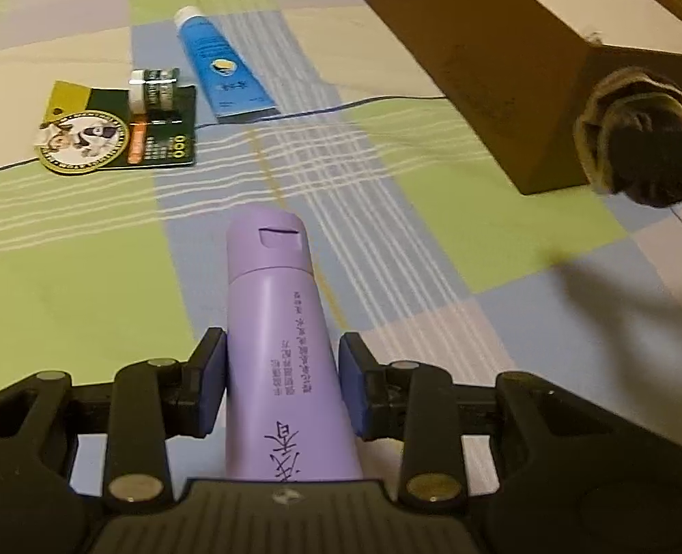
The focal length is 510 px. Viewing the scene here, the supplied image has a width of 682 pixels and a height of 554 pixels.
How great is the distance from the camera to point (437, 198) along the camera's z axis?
30.6cm

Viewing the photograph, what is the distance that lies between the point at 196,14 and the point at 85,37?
0.10m

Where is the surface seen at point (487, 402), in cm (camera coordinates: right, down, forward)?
(3.0, 2.6, 9.8)

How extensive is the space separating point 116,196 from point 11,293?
0.276 ft

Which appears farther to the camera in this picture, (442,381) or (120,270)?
(120,270)

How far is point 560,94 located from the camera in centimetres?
26.2

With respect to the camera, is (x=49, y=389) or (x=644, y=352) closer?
(x=49, y=389)

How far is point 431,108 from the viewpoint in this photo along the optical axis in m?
0.36

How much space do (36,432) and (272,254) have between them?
0.313ft

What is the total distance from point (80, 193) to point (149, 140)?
6.0 centimetres

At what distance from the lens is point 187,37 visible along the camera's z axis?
0.35 meters

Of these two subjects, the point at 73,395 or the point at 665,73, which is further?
the point at 665,73

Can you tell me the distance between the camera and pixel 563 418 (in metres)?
0.09

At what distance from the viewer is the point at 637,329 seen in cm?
26.8

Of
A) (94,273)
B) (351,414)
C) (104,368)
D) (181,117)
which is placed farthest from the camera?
(181,117)

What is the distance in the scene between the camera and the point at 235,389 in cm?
13.0

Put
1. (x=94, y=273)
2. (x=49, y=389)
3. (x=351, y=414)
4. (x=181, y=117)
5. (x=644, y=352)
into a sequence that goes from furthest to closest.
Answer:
(x=181, y=117), (x=644, y=352), (x=94, y=273), (x=351, y=414), (x=49, y=389)

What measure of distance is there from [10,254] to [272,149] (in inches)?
6.73

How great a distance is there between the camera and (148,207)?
0.27 m

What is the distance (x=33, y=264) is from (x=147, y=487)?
0.715 feet

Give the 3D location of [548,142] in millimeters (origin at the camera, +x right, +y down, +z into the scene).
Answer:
(128, -78, 283)

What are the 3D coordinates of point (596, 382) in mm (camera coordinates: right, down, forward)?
(136, 59, 243)

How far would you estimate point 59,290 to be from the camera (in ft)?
0.74
